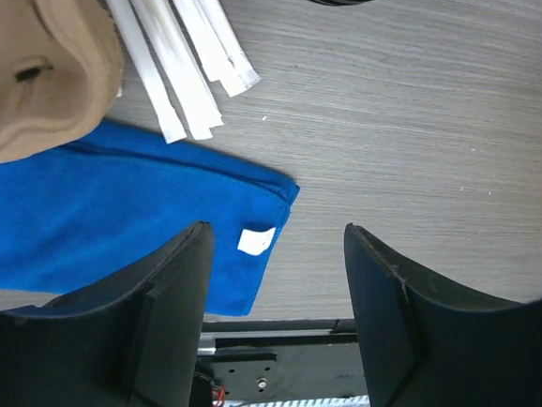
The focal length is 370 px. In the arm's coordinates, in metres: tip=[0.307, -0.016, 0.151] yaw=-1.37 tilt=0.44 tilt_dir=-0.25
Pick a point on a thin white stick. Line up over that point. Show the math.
Thin white stick: pixel (123, 15)
Going straight down, the gripper lands at: (240, 121)
Offset right in the picture: about -0.068 m
Offset up in the picture: about 0.072 m
Picture right, in the arm's axes = (cos(yaw), sin(yaw)) = (cos(-1.37), sin(-1.37)) = (0.199, -0.980)
Picture up, in the arm's axes = (-sin(yaw), cos(yaw)) = (0.980, 0.199)
Move = offset right * picture right + offset up * picture up = -0.068 * (0.199, -0.980) + 0.072 * (0.980, 0.199) = (0.057, 0.081) m
New position = tip + move = (0.307, -0.016) + (0.057, 0.081) = (0.364, 0.065) m
Length of the move = sqrt(0.057^2 + 0.081^2) = 0.099 m
Lined up to begin with (within 0.02 m)? 0.099 >= 0.02, so no
